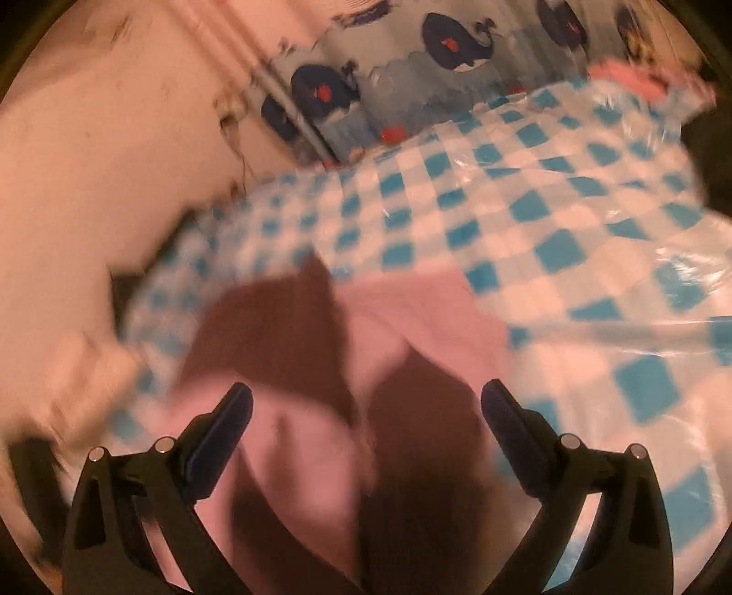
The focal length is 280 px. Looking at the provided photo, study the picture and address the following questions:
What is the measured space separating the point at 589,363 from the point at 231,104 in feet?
4.246

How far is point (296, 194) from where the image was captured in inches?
29.08

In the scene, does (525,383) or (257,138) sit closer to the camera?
(525,383)

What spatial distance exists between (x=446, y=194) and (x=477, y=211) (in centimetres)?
9.5

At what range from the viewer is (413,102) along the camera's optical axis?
0.718m

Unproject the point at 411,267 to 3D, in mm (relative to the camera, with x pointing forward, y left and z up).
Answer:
(423, -67, 61)

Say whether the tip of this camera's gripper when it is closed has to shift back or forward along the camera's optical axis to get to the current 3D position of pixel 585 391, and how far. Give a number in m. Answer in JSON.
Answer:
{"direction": "forward", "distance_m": 0.039}

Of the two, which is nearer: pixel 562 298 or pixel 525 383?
pixel 525 383

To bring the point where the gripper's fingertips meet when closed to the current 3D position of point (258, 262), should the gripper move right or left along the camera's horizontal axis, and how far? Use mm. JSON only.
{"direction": "left", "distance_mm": 260}

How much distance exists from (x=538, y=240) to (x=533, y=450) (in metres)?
0.325

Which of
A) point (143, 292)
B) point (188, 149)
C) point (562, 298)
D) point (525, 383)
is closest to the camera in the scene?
point (525, 383)

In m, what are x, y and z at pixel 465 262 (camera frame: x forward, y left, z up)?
(0.362, -0.133, 0.059)

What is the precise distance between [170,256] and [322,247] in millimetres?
446

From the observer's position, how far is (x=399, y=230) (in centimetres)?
49.9

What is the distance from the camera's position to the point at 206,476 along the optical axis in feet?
0.209

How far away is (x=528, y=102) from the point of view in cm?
46.3

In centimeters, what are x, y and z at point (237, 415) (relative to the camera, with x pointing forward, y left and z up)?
(9.2, 4.9, -4.1)

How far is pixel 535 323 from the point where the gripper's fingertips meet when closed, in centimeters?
19.5

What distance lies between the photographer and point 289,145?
0.902 m

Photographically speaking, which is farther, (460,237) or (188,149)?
(188,149)

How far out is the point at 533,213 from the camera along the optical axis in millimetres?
342

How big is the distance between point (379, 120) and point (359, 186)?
35.0 centimetres

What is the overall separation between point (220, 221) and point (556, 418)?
0.934m

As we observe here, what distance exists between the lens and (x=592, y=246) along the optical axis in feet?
0.812

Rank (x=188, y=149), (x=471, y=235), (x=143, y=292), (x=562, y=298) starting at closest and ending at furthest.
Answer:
(x=562, y=298), (x=471, y=235), (x=143, y=292), (x=188, y=149)

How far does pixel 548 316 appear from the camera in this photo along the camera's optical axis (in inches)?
9.25

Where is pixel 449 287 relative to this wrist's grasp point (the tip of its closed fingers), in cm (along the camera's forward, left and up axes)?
(8.9, -6.4, 5.2)
